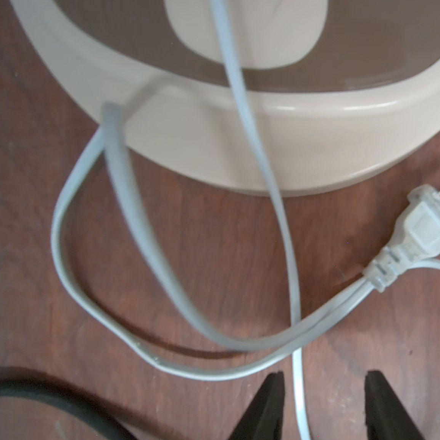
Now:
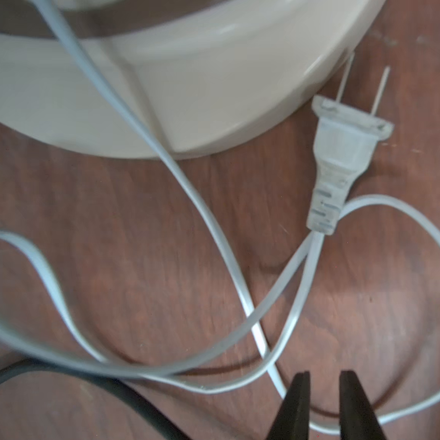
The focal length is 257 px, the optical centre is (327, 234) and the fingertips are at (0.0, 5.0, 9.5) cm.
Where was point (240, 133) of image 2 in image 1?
[331, 184]
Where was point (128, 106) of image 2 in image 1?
[263, 149]
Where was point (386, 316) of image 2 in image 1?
[423, 371]
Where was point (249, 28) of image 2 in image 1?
[367, 111]
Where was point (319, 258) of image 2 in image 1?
[362, 300]
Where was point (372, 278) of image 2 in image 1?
[415, 331]
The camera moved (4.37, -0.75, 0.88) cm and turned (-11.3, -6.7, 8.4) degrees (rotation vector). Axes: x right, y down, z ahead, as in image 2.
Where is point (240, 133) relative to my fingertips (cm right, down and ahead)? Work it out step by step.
In image 1: (331, 184)
Lens distortion: small
Corrected for the turn = (331, 184) rotated by (11.3, 6.7, -8.4) degrees = (351, 126)
Shift in x = 351 - 240 = 111 px
Pixels from centre = 351 - 327 = 24 px
Depth = (focal length * move right - pixels from centre * move ahead) / shift = (257 * 4.37 - 24 * 0.88) / 111 = (1123.09 - 21.12) / 111 = 1101.97 / 111 = 9.9 cm
Right of the camera: about -3.4 cm
Down from the camera: about -3.6 cm
From the fingertips = (right, down, depth) - fingertips = (-3.4, -3.6, 9.9) - (0.0, 5.0, 9.5) = (-3.4, -8.6, 0.4) cm
If I closed now, would that point be between the fingertips? no
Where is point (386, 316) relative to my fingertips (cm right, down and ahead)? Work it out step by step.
In image 1: (423, 371)
Lens distortion: small
Corrected for the turn = (423, 371) rotated by (11.3, 6.7, -8.4) degrees = (465, 300)
Shift in x = 465 - 386 = 79 px
Pixels from centre = 465 - 327 = 138 px
Depth = (focal length * move right - pixels from centre * move ahead) / shift = (257 * 4.37 - 138 * 0.88) / 79 = (1123.09 - 121.44) / 79 = 1001.65 / 79 = 12.7 cm
Right of the camera: about 2.9 cm
Down from the camera: about 3.8 cm
From the fingertips = (right, down, depth) - fingertips = (2.9, 3.8, 12.7) - (0.0, 5.0, 9.5) = (2.9, -1.2, 3.2) cm
If I closed now, would that point be between the fingertips? no
